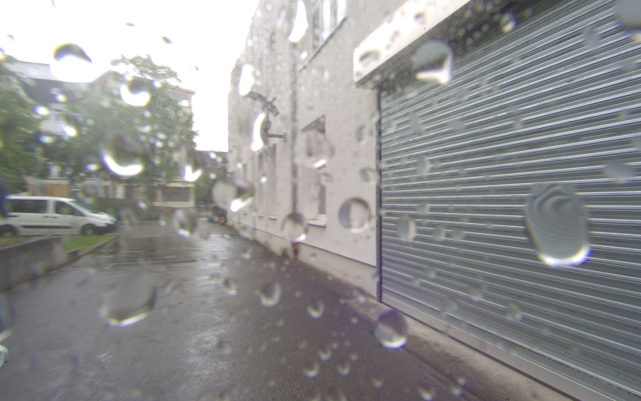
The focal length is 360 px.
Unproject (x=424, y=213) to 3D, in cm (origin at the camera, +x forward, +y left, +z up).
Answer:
(447, -130, -15)

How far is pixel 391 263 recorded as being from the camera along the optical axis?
5151mm

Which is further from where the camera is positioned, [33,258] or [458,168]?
[33,258]

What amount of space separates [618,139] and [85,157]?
118ft

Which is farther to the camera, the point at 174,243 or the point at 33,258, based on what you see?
the point at 174,243

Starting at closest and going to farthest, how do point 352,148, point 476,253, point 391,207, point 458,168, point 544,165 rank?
point 544,165 → point 476,253 → point 458,168 → point 391,207 → point 352,148

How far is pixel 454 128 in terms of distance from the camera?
3.97 metres

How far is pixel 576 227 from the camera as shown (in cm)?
271

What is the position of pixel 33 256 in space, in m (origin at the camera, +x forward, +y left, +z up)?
(7.61, 6.04, -1.14)

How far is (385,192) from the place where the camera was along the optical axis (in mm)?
5353

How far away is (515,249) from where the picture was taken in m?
3.25

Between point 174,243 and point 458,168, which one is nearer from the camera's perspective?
point 458,168

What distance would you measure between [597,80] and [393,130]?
271 centimetres

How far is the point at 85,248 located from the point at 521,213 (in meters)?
13.2

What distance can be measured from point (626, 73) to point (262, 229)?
475 inches

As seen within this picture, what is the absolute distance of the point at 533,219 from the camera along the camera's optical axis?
10.0ft

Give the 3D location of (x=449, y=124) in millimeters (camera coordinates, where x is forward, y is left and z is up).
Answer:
(4026, -1451, 824)

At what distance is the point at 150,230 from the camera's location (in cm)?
2056

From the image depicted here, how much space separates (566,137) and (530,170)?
0.38 metres

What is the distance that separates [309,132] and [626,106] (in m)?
7.38

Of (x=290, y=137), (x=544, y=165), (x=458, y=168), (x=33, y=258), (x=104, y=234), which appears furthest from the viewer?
(x=104, y=234)

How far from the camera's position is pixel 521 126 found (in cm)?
317

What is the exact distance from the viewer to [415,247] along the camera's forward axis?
4.61 m
